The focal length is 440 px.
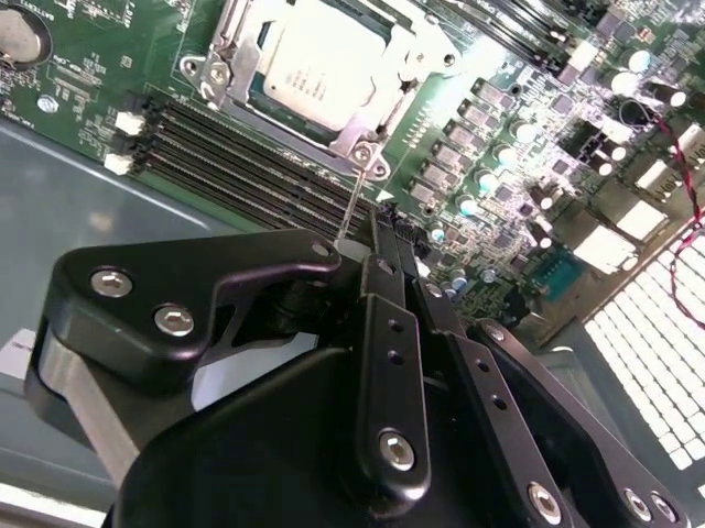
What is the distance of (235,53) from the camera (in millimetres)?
176

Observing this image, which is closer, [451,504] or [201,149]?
[451,504]

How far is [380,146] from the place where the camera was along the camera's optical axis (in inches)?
7.71

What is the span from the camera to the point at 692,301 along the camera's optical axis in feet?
0.54

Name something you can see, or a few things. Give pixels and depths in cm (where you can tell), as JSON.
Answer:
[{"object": "thin wire lever", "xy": [350, 202]}, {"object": "cpu cover", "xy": [413, 45], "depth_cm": 17.5}, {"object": "green motherboard", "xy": [100, 77], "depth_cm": 18.8}]

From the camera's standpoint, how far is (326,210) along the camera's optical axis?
217 mm

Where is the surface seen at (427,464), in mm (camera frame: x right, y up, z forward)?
(11, -30, 64)

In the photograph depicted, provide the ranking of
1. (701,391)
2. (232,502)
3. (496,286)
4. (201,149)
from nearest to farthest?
(232,502) < (701,391) < (201,149) < (496,286)

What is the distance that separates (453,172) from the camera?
0.21 meters

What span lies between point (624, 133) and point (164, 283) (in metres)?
0.20

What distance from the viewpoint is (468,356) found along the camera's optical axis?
0.314 ft

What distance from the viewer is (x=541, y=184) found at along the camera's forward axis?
0.685 feet

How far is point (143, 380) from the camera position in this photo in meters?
0.07

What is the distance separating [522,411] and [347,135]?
0.14m

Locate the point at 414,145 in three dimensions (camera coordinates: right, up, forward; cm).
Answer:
(2.9, 5.3, 20.0)

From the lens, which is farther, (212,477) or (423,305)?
(423,305)

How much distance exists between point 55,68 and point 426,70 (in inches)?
6.28

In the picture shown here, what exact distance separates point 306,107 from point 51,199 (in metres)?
0.11
